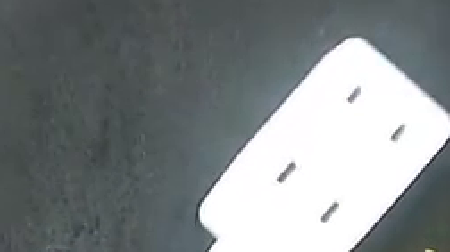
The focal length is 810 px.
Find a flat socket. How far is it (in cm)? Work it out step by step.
Location: (327, 168)
Endpoints: (258, 133), (368, 229)
Size in pixels = sqrt((368 - 258)^2 + (229 - 133)^2) = 146 px
Real size ≈ 3.0 cm
Depth = focal length * real size / size in pixels = 810 * 3.0 / 146 = 16.6 cm
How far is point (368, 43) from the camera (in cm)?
18.5
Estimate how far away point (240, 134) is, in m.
0.186
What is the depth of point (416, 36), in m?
0.185
